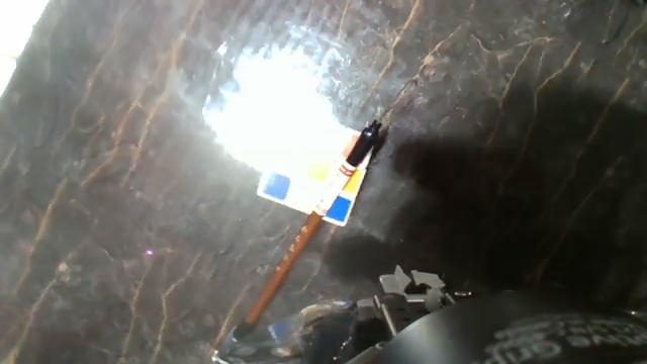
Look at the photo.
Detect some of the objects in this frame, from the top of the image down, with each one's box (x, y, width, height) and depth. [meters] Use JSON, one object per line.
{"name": "brown marker", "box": [234, 121, 147, 219], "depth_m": 0.312}
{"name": "white card with colored squares", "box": [257, 127, 113, 99], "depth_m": 0.320}

